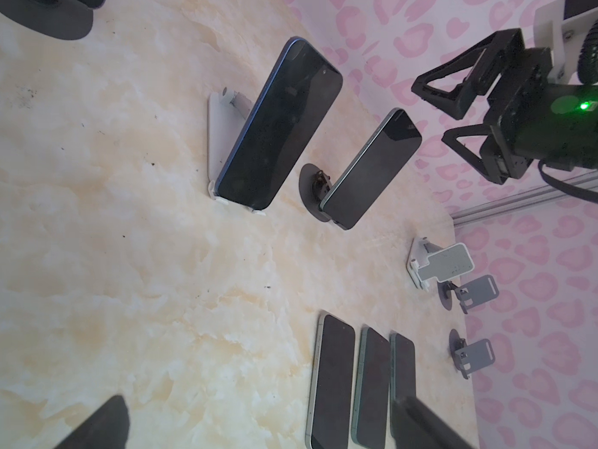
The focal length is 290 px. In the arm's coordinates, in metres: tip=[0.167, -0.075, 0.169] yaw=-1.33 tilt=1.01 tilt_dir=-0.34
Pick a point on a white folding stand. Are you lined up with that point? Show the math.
White folding stand: pixel (215, 138)
Going straight down, the gripper lands at: (108, 381)
Error right in the image ≈ 0.073 m
Error up in the image ≈ 0.228 m
Image right, in the arm's axes = (cos(yaw), sin(yaw)) = (cos(-1.33), sin(-1.33)) = (0.238, -0.971)
Image up, in the arm's axes = (-sin(yaw), cos(yaw)) = (0.971, 0.238)
Move = error right × image right + error up × image up = 0.073 × (0.238, -0.971) + 0.228 × (0.971, 0.238) = (0.239, -0.017) m
Target = tip + move = (0.167, -0.075) + (0.239, -0.017) = (0.406, -0.092) m
Distance to move = √(0.239² + (-0.017)²) = 0.240 m
Lined up (within 0.02 m)? 0.240 ≥ 0.02, so no
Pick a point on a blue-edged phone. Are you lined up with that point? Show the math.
Blue-edged phone: pixel (277, 125)
Going straight down, the gripper lands at: (108, 381)
Error right in the image ≈ 0.090 m
Error up in the image ≈ 0.204 m
Image right, in the arm's axes = (cos(yaw), sin(yaw)) = (cos(-1.33), sin(-1.33)) = (0.238, -0.971)
Image up, in the arm's axes = (-sin(yaw), cos(yaw)) = (0.971, 0.238)
Move = error right × image right + error up × image up = 0.090 × (0.238, -0.971) + 0.204 × (0.971, 0.238) = (0.220, -0.039) m
Target = tip + move = (0.167, -0.075) + (0.220, -0.039) = (0.387, -0.114) m
Distance to move = √(0.220² + (-0.039)²) = 0.223 m
Lined up (within 0.02 m)? 0.223 ≥ 0.02, so no
